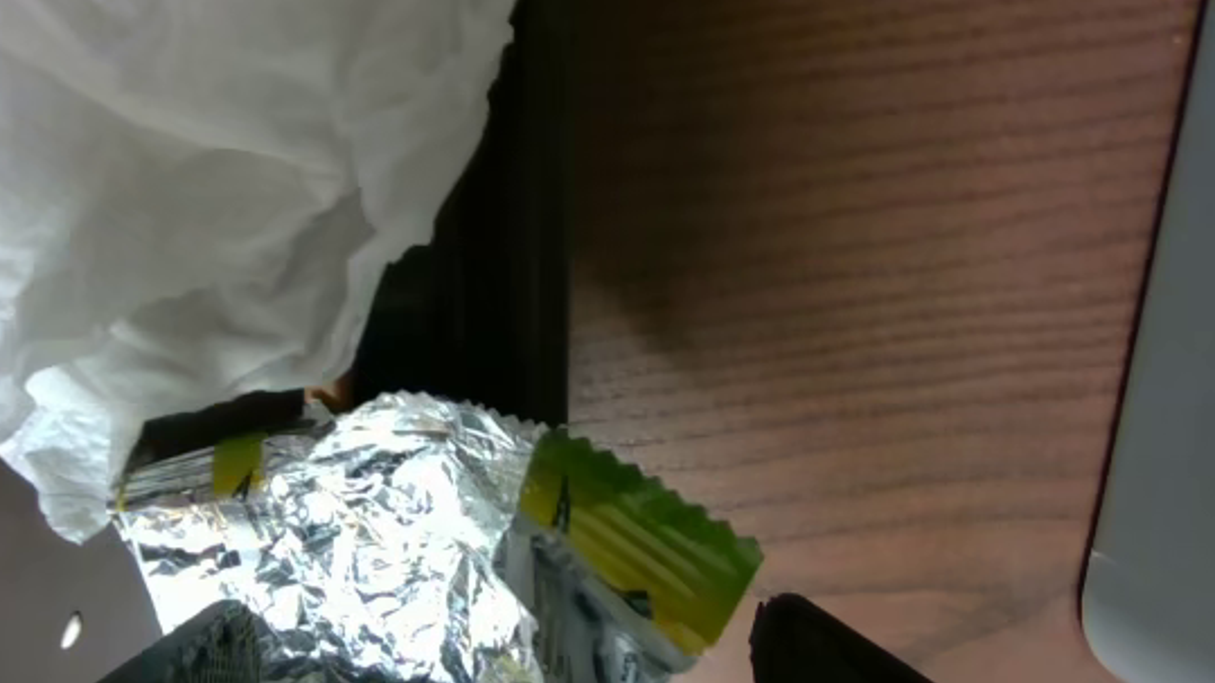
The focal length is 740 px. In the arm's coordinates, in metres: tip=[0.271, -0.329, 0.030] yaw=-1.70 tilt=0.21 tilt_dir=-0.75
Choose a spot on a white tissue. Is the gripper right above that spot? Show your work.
White tissue: at (154, 149)
Spot straight below the gripper: (485, 555)
Error right in the picture ~ -0.040 m
Error up in the picture ~ 0.060 m
Picture right, in the arm's axes = (cos(yaw), sin(yaw)) = (cos(-1.70), sin(-1.70)) = (-0.129, -0.992)
Picture up, in the arm's axes = (-sin(yaw), cos(yaw)) = (0.992, -0.129)
Move = error right * picture right + error up * picture up = -0.040 * (-0.129, -0.992) + 0.060 * (0.992, -0.129) = (0.065, 0.032) m
Target = tip + move = (0.271, -0.329) + (0.065, 0.032) = (0.336, -0.297) m
Length of the move = sqrt(0.065**2 + 0.032**2) = 0.072 m
Lined up (within 0.02 m)? 0.072 >= 0.02, so no
